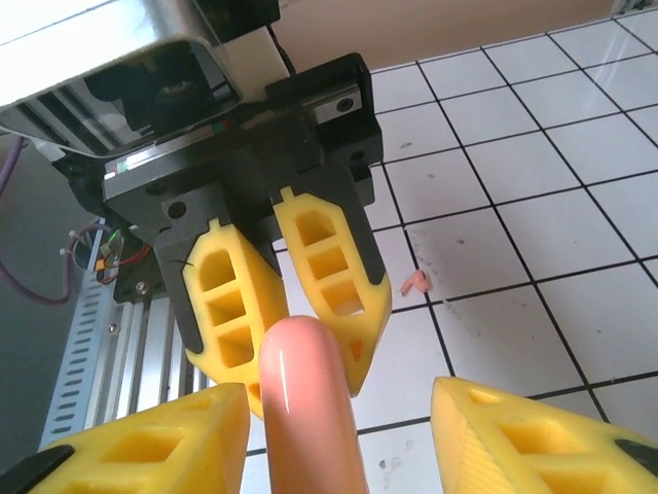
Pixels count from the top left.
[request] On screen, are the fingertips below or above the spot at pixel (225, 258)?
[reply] below
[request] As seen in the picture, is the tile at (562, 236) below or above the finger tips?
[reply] above
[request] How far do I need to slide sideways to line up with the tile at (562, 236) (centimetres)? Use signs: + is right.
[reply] +23.2
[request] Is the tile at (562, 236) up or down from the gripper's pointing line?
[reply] down
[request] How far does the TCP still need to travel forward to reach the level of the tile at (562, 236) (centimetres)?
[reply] 30.2
